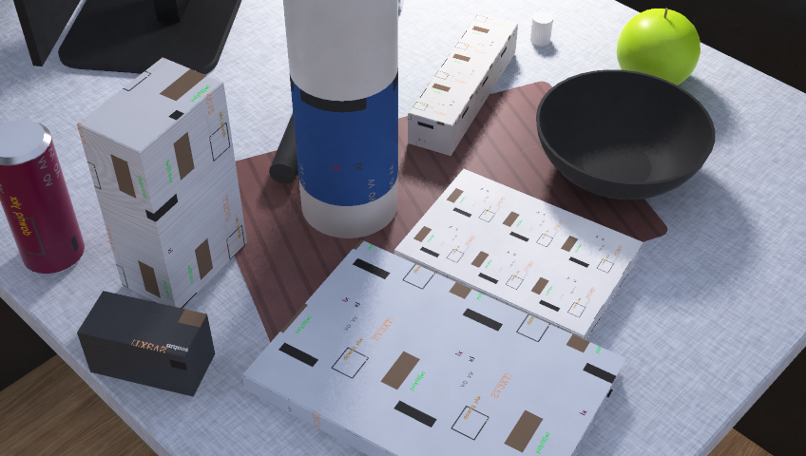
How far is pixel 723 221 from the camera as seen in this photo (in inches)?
37.55

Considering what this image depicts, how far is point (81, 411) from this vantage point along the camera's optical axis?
5.311ft

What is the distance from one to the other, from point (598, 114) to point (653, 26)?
10.4 cm

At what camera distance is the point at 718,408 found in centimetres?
81.2

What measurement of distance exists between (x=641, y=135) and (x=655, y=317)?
0.222 m

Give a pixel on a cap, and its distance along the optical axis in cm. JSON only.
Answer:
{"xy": [541, 28], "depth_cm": 112.3}

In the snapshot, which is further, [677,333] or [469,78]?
[469,78]

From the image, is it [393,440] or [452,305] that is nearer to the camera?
[393,440]

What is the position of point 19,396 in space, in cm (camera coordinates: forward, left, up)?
(163.8, 59.4, -26.1)

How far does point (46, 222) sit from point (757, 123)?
67.7cm

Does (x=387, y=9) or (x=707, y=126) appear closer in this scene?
(x=387, y=9)

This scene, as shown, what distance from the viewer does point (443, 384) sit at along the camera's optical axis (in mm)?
803

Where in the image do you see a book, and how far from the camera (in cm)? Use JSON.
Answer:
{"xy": [522, 252], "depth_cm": 90.2}

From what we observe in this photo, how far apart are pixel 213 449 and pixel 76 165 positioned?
1.163 feet

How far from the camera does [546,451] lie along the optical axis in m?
0.762

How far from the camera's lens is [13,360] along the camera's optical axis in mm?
1630

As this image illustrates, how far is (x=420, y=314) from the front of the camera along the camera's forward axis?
85.0 centimetres

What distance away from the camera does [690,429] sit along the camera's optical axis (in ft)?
2.621

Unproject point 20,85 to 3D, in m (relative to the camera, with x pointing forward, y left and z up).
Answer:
(1.087, 0.393, 0.146)
